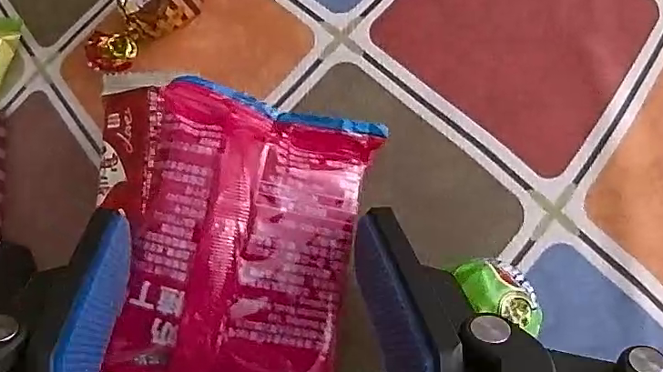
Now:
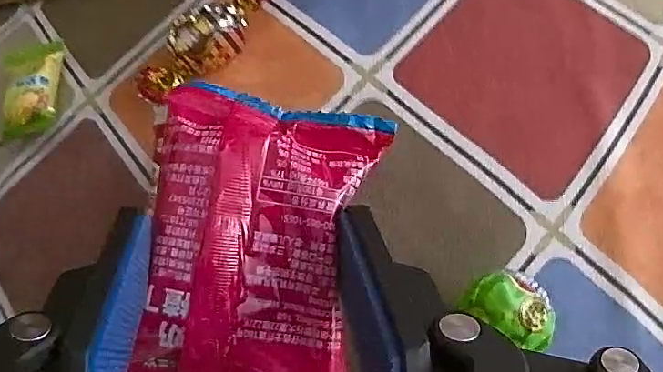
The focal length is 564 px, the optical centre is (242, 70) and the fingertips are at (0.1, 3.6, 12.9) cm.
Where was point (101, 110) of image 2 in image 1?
[51, 81]
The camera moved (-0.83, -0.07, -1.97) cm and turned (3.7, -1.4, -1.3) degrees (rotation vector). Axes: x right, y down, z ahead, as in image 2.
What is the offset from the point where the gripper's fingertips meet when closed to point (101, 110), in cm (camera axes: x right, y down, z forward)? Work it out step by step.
Same point in image 1: (51, 81)
Lens distortion: too large to triangulate
Depth: about 20.9 cm
Right of the camera = (x - centre x) * depth / focal length = (101 - 242) * 20.9 / 564 = -5.2 cm
Down from the camera = (y - centre y) * depth / focal length = (110 - 70) * 20.9 / 564 = 1.5 cm
From the fingertips = (right, down, depth) - fingertips = (-5.2, 1.5, 20.9) - (0.1, 3.6, 12.9) = (-5.3, -2.1, 8.0) cm
Between the fingers? no
